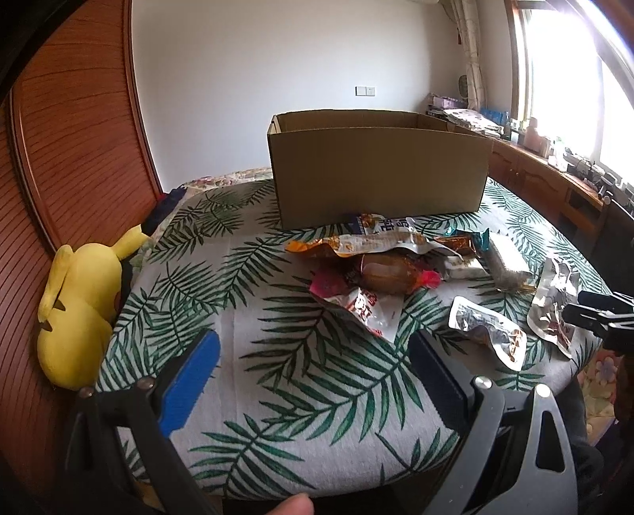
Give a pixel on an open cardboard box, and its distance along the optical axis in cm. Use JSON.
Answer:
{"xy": [376, 170], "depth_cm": 26.2}

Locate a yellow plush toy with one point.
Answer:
(79, 316)

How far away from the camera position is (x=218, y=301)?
0.219m

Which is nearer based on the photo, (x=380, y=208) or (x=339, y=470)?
(x=339, y=470)

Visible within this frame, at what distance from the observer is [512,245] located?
0.226 metres

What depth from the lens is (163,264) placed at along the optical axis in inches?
10.66

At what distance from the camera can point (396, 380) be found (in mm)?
151

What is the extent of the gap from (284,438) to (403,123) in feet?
1.799

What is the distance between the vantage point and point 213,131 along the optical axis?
1.712 m

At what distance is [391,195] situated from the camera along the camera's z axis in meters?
0.288

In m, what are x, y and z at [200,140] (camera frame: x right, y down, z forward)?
(-0.984, -1.049, 1.733)

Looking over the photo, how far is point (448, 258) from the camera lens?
227 mm

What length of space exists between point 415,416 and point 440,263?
154 mm

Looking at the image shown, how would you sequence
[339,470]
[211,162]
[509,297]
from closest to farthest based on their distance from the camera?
[339,470], [509,297], [211,162]

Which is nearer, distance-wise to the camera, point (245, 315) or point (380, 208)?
point (245, 315)

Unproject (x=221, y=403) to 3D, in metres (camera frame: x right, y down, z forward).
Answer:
(-0.066, 0.099, 0.143)

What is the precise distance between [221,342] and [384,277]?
0.145 meters

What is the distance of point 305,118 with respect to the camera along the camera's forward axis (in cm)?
41.1

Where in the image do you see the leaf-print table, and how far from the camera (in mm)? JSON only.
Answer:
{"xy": [277, 356], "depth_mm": 174}

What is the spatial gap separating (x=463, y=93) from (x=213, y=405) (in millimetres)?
2700
